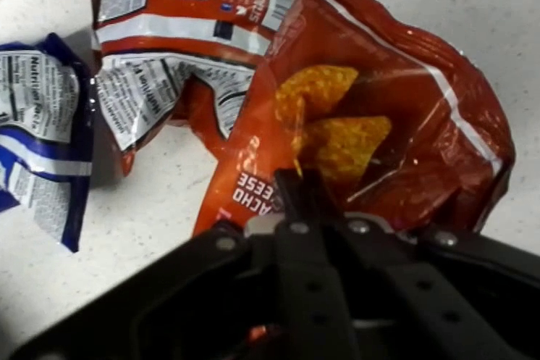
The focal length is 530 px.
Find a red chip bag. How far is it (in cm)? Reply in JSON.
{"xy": [187, 17], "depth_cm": 28.1}
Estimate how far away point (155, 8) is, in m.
0.28
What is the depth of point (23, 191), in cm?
30.6
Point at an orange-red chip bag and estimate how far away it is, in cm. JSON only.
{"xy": [373, 107], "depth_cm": 16.6}
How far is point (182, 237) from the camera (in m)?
0.36
